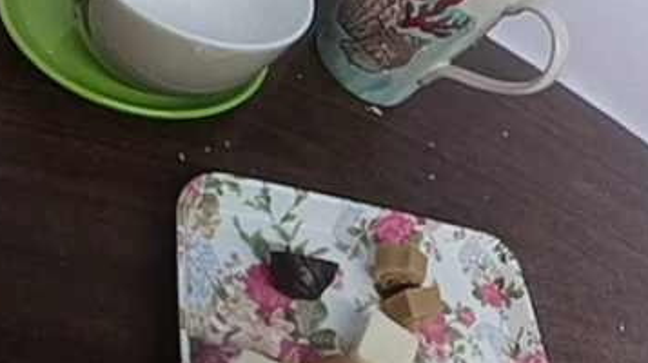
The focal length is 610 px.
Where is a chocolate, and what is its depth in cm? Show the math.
Position in the image: (300, 276)
Opposite edges: (270, 269), (329, 284)
Size in the image = sqrt((329 - 270)^2 + (284 - 269)^2) = 61 px
Real size ≈ 2.7 cm
Distance = focal length * real size / size in the image = 610 * 2.7 / 61 = 27.0 cm
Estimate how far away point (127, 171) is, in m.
0.252
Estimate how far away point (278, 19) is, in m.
0.274
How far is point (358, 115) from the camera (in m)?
0.367
